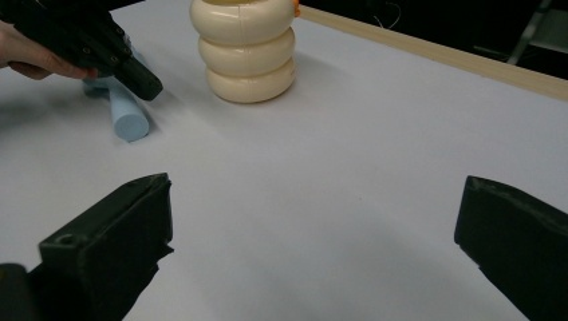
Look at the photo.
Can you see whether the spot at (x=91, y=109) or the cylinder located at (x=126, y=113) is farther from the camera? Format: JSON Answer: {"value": "spot at (x=91, y=109)"}
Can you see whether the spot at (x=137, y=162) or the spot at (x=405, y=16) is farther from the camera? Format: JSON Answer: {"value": "spot at (x=405, y=16)"}
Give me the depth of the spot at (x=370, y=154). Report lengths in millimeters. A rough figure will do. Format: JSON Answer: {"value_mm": 258}
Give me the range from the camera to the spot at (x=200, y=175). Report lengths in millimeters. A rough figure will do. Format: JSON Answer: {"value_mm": 252}
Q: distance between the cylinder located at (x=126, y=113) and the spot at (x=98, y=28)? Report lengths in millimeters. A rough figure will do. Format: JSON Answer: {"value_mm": 80}
